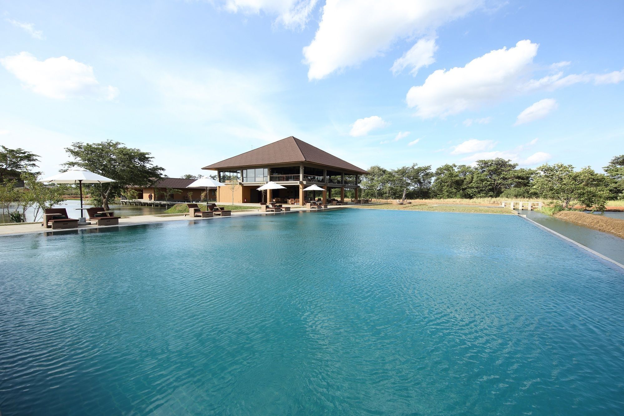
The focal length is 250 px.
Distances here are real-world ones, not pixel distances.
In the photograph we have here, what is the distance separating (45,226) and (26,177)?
5.61 meters

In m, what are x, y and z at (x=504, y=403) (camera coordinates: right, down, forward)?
(1.79, 1.82, 2.37)

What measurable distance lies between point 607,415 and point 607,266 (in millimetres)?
6833

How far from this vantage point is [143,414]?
2195 mm

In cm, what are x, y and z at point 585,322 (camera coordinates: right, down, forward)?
(416, 175, 387)

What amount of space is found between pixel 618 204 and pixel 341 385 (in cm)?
3766

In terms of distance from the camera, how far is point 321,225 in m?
14.3

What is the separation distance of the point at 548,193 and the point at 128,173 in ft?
130

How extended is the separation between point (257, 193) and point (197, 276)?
29.1m

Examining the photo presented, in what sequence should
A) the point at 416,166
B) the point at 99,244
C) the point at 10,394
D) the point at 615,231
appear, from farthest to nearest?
the point at 416,166
the point at 615,231
the point at 99,244
the point at 10,394

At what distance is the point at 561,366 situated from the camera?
2.89m

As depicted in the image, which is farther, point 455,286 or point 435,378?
point 455,286

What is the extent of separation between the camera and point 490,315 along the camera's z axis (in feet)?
13.2

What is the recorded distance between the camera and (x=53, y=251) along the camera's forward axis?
755 cm

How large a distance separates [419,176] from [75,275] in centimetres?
5091

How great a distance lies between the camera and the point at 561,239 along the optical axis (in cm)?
1020

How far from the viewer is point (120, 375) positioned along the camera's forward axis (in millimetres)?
2676

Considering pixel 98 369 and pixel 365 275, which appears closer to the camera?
pixel 98 369

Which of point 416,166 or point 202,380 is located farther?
point 416,166

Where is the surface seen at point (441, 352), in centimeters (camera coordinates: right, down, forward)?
(158, 177, 312)

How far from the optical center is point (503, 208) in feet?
84.6

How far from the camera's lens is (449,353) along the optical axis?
3.12 metres

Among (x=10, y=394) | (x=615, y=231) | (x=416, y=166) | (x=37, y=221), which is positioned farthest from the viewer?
(x=416, y=166)
